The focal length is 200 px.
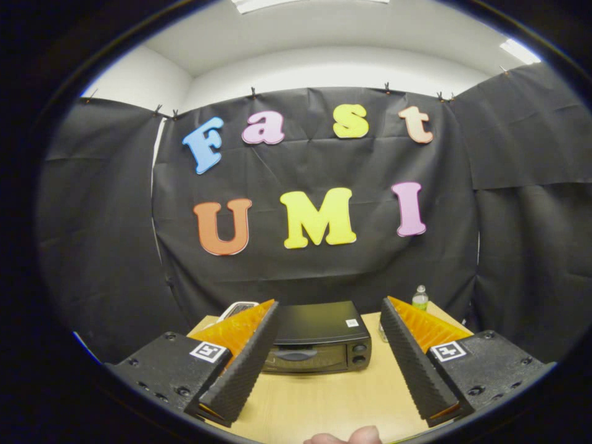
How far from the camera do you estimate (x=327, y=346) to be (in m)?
0.379

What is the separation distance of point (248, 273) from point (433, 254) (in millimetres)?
904

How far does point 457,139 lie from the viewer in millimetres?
729

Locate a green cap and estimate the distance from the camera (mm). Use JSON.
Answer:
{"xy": [420, 298], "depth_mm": 517}

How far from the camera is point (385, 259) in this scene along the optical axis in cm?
81.8

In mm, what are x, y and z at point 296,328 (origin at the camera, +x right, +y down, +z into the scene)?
(-12, 334, 470)

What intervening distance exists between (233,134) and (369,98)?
74.4cm

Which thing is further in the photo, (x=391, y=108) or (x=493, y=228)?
(x=391, y=108)

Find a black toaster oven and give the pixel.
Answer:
(319, 340)

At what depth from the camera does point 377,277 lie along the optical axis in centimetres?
83.3

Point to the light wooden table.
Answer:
(327, 400)

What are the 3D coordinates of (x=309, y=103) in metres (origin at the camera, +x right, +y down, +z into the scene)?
(0.037, -0.696, 0.841)

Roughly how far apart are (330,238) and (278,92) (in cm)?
92.2

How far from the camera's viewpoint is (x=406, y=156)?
80.6 centimetres

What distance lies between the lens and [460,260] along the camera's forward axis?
0.744 metres

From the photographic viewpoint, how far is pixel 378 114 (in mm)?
812

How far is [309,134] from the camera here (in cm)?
85.9

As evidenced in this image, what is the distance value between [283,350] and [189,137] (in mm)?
1190
